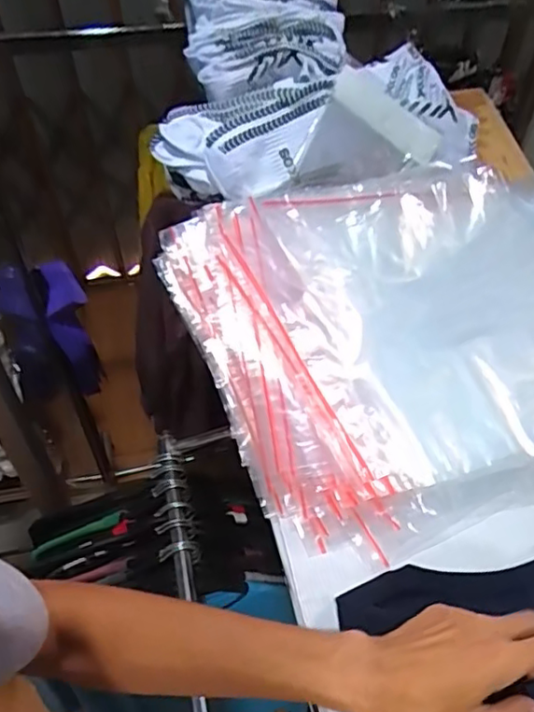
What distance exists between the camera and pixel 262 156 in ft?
2.269

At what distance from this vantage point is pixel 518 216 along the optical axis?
74.8 centimetres

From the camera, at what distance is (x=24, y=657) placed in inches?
13.72

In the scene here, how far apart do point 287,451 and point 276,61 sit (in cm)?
50.5

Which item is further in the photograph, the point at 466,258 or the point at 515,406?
the point at 466,258

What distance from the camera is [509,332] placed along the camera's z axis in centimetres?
65.3

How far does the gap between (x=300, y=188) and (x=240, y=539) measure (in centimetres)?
46.0

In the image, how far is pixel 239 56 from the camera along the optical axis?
0.792m

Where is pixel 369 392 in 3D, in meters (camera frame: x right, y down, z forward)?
(0.101, 0.038, 0.596)

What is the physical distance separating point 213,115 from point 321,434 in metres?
0.377

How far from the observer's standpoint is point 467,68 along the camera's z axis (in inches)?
48.22

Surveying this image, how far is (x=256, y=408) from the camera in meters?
0.567

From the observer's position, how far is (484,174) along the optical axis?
30.08 inches

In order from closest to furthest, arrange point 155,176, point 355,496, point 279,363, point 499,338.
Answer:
1. point 355,496
2. point 279,363
3. point 499,338
4. point 155,176

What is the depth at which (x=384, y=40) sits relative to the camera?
1.015 meters

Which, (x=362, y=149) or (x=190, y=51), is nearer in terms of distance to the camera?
(x=362, y=149)

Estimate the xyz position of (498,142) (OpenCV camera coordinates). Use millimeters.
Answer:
(308, -276, 851)

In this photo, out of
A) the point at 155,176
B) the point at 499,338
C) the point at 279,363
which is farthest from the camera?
the point at 155,176

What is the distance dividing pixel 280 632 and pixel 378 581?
0.387ft

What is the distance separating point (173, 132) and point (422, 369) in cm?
35.8

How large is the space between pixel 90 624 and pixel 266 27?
713 mm

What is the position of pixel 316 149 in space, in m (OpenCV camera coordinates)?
(0.055, -0.218, 0.704)

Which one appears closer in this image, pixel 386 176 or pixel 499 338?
pixel 499 338
